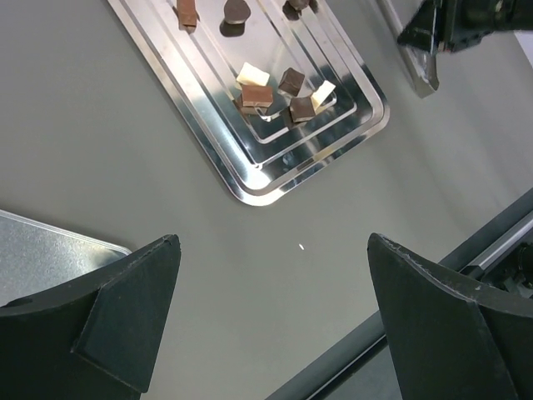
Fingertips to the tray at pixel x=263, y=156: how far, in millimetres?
The tray at pixel x=263, y=156 is 250 millimetres away.
